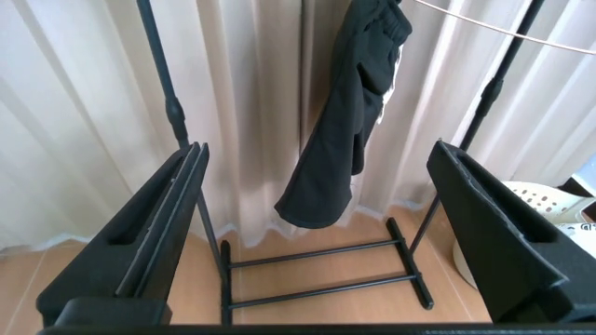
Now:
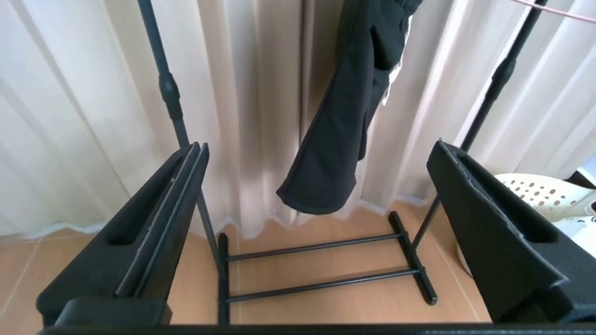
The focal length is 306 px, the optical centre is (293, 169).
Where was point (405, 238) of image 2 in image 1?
[402, 244]
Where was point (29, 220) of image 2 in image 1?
[36, 229]
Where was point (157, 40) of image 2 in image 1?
[165, 70]
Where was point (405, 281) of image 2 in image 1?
[402, 286]
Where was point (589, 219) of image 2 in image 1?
[578, 226]
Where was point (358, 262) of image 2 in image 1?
[356, 268]
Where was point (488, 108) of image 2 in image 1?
[478, 123]
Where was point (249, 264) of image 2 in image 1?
[250, 271]
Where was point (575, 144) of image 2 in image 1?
[568, 151]
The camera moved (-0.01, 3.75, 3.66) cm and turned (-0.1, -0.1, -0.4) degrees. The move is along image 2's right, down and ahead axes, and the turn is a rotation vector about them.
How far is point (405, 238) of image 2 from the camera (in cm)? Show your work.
In image 1: (402, 244)
Lens distortion: small
With the camera's turn undone = (402, 244) rotated by (0.1, 0.1, 0.4) degrees = (402, 244)
Disparity in y = 244 - 238 = 6 px, too small to triangulate
Depth ~ 134.9 cm
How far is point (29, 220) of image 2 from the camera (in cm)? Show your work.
In image 1: (36, 229)
Lens distortion: small
With the camera's turn undone = (36, 229) rotated by (0.1, 0.1, 0.4) degrees = (37, 227)
Disparity in x = 37 - 29 = 8 px, too small to triangulate
Depth ~ 126.0 cm
